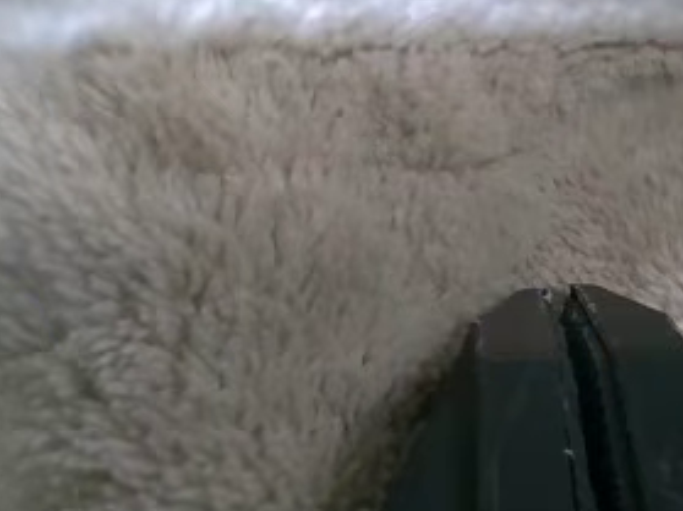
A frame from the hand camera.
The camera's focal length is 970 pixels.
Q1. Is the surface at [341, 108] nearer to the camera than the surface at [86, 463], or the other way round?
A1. the surface at [86, 463]

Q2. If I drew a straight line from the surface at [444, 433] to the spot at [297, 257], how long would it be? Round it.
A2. approx. 3 centimetres

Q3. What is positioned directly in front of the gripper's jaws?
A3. A fluffy, fur-like material is in front of the gripper's jaws.

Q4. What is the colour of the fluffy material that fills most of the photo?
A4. Beige to greyish brown

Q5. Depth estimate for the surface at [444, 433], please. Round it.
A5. approx. 7 centimetres

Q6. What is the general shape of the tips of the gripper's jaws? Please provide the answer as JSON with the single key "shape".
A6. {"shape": "tapered with angled edges"}

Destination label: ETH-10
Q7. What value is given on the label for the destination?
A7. The destination label is ETH-10.

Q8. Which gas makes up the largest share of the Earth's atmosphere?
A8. Nitrogen makes up the largest share of the Earth's atmosphere.

